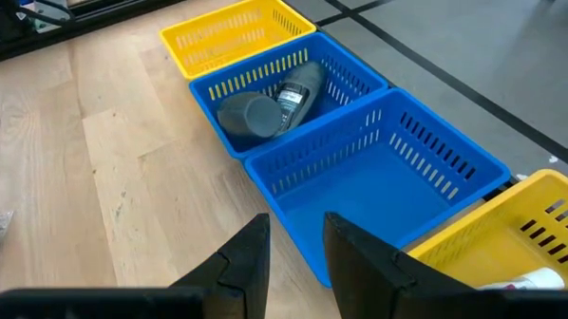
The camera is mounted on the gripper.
(1) How far should the hand move laterally to line up with the blue bin located at 381,165? Roughly is fine.
Solution: 97 millimeters to the right.
(2) Is the gripper going to be short of the blue bin located at 381,165 even after moving 300 millimeters in the direction it points? Yes or no?
Solution: No.
